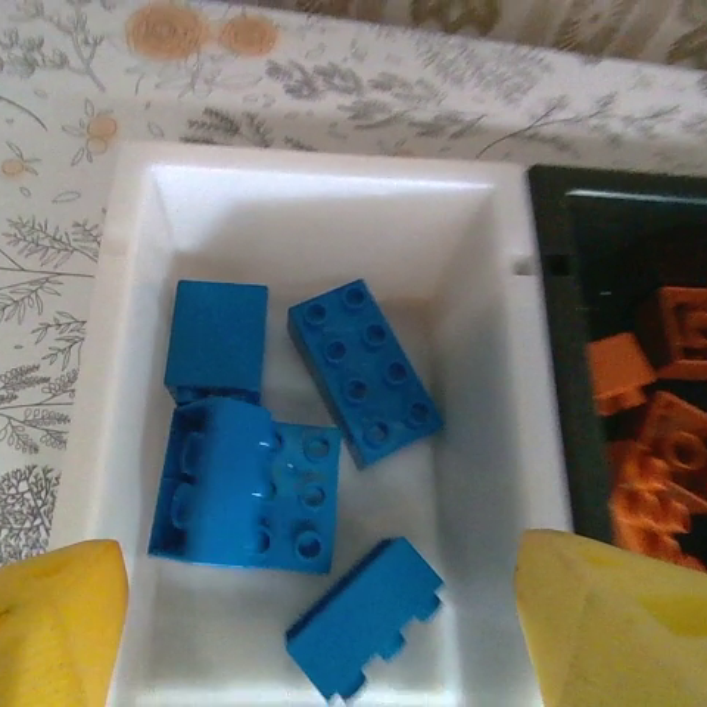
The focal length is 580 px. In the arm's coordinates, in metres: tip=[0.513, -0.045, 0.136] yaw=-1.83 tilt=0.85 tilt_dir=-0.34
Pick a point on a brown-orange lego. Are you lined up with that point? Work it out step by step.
Brown-orange lego: pixel (695, 330)
Going straight down, the gripper lands at: (295, 577)
Gap right in the picture ≈ 0.153 m
Gap up in the picture ≈ 0.085 m
Picture right, in the arm's axes = (cos(yaw), sin(yaw)) = (cos(-1.83), sin(-1.83)) = (-0.256, -0.967)
Picture up, in the arm's axes = (-sin(yaw), cos(yaw)) = (0.967, -0.256)
Move = gap right × picture right + gap up × picture up = 0.153 × (-0.256, -0.967) + 0.085 × (0.967, -0.256) = (0.043, -0.170) m
New position = tip + move = (0.513, -0.045) + (0.043, -0.170) = (0.556, -0.215) m
Distance to move = √(0.043² + (-0.170)²) = 0.175 m
Lined up (within 0.02 m)? 0.175 ≥ 0.02, so no
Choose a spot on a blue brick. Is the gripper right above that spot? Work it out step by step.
Blue brick: pixel (379, 401)
Going straight down, the gripper lands at: (295, 577)
Gap right in the picture ≈ 0.029 m
Gap up in the picture ≈ 0.057 m
Picture right, in the arm's axes = (cos(yaw), sin(yaw)) = (cos(-1.83), sin(-1.83)) = (-0.256, -0.967)
Picture up, in the arm's axes = (-sin(yaw), cos(yaw)) = (0.967, -0.256)
Move = gap right × picture right + gap up × picture up = 0.029 × (-0.256, -0.967) + 0.057 × (0.967, -0.256) = (0.048, -0.043) m
New position = tip + move = (0.513, -0.045) + (0.048, -0.043) = (0.561, -0.088) m
Distance to move = √(0.048² + (-0.043)²) = 0.064 m
Lined up (within 0.02 m)? 0.064 ≥ 0.02, so no
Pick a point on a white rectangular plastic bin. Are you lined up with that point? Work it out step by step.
White rectangular plastic bin: pixel (438, 231)
Going straight down, the gripper lands at: (295, 577)
Gap right in the picture ≈ 0.045 m
Gap up in the picture ≈ 0.104 m
Picture right, in the arm's axes = (cos(yaw), sin(yaw)) = (cos(-1.83), sin(-1.83)) = (-0.256, -0.967)
Picture up, in the arm's axes = (-sin(yaw), cos(yaw)) = (0.967, -0.256)
Move = gap right × picture right + gap up × picture up = 0.045 × (-0.256, -0.967) + 0.104 × (0.967, -0.256) = (0.089, -0.070) m
New position = tip + move = (0.513, -0.045) + (0.089, -0.070) = (0.602, -0.115) m
Distance to move = √(0.089² + (-0.070)²) = 0.113 m
Lined up (within 0.02 m)? 0.113 ≥ 0.02, so no
